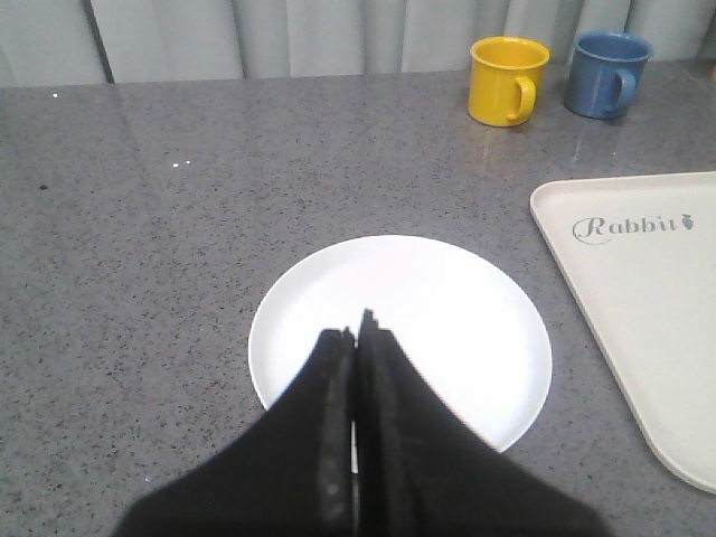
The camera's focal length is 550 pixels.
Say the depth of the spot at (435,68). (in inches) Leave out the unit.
26.6
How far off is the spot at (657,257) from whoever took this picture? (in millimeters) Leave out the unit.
416
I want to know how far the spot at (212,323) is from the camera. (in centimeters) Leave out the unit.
37.8
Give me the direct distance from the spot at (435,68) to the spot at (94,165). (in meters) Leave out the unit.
0.402
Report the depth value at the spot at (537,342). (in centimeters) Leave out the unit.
34.5
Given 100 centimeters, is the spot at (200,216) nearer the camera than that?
yes
